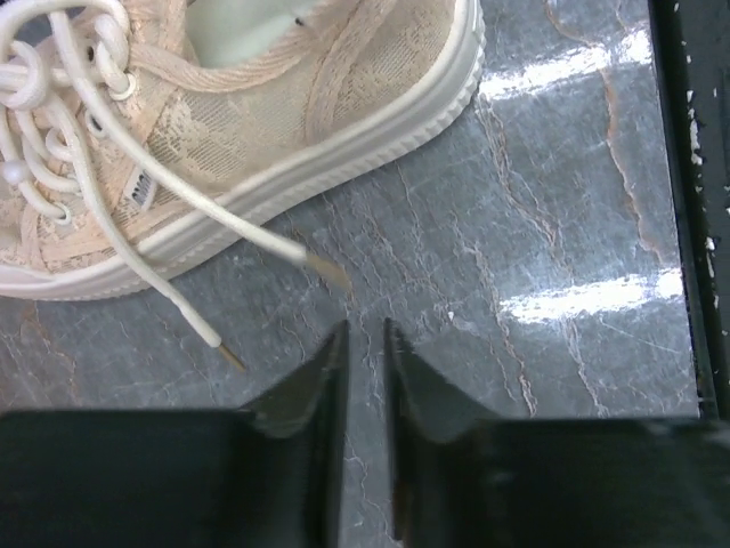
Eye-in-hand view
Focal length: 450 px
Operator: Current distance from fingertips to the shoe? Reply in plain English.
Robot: I'd put it at 0.087 m.
